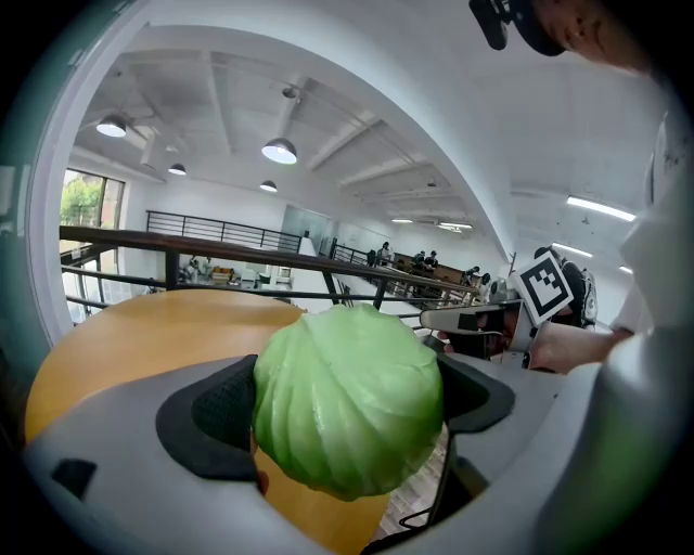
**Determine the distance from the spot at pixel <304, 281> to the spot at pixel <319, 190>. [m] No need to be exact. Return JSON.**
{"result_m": 3.8}

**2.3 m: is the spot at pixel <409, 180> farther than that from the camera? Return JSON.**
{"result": true}

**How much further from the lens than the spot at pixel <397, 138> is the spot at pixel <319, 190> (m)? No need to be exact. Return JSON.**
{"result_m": 3.5}

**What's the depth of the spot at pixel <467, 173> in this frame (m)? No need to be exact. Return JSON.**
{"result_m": 1.4}

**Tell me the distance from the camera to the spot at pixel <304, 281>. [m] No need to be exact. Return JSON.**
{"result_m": 5.3}

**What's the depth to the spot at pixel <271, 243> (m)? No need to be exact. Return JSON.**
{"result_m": 6.1}

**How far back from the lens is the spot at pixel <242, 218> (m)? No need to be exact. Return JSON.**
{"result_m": 5.2}

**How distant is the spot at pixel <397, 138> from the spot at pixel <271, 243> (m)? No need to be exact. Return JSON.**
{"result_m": 5.5}

